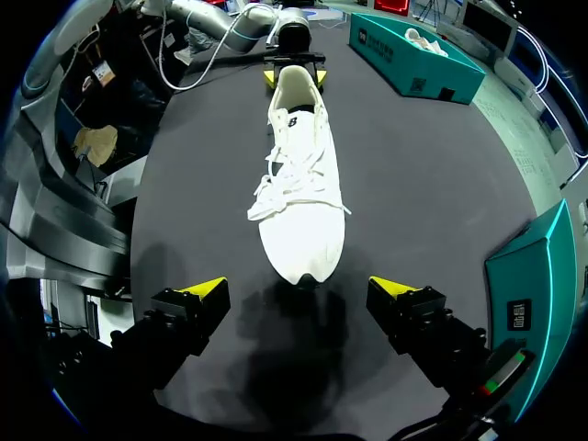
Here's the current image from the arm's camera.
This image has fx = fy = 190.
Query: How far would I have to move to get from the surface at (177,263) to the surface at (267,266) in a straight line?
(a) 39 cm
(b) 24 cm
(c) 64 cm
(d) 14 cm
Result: d
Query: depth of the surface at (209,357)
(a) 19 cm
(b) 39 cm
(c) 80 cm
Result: a
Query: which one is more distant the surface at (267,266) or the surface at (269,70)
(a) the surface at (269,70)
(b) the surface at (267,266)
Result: a
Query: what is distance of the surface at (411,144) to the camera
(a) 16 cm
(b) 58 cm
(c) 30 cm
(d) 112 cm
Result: c
